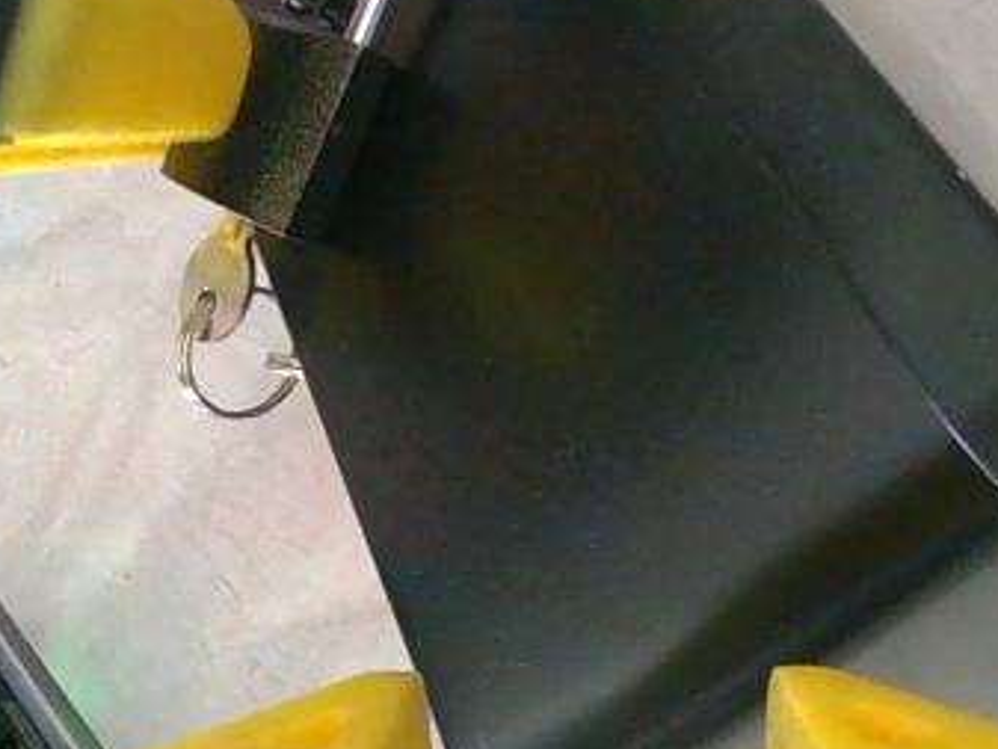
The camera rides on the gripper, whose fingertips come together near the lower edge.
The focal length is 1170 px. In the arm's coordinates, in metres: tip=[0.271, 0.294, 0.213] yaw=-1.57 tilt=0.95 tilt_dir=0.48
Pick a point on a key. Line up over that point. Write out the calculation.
Key: at (220, 291)
Going straight down, the gripper lands at: (743, 726)
Gap right in the picture ≈ -0.078 m
Gap up in the picture ≈ 0.060 m
Picture right, in the arm's axes = (cos(yaw), sin(yaw)) = (cos(-1.57), sin(-1.57)) = (0.001, -1.000)
Picture up, in the arm's axes = (-sin(yaw), cos(yaw)) = (1.000, 0.001)
Move = gap right * picture right + gap up * picture up = -0.078 * (0.001, -1.000) + 0.060 * (1.000, 0.001) = (0.060, 0.078) m
New position = tip + move = (0.271, 0.294) + (0.060, 0.078) = (0.331, 0.372) m
Distance to move = sqrt(0.060^2 + 0.078^2) = 0.098 m
Lined up to begin with (within 0.02 m)? 0.098 >= 0.02, so no
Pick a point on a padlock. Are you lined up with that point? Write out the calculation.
Padlock: at (300, 122)
Going straight down, the gripper lands at: (743, 726)
Gap right in the picture ≈ -0.050 m
Gap up in the picture ≈ 0.074 m
Picture right, in the arm's axes = (cos(yaw), sin(yaw)) = (cos(-1.57), sin(-1.57)) = (0.001, -1.000)
Picture up, in the arm's axes = (-sin(yaw), cos(yaw)) = (1.000, 0.001)
Move = gap right * picture right + gap up * picture up = -0.050 * (0.001, -1.000) + 0.074 * (1.000, 0.001) = (0.074, 0.050) m
New position = tip + move = (0.271, 0.294) + (0.074, 0.050) = (0.345, 0.344) m
Distance to move = sqrt(0.074^2 + 0.050^2) = 0.089 m
Lined up (within 0.02 m)? 0.089 >= 0.02, so no
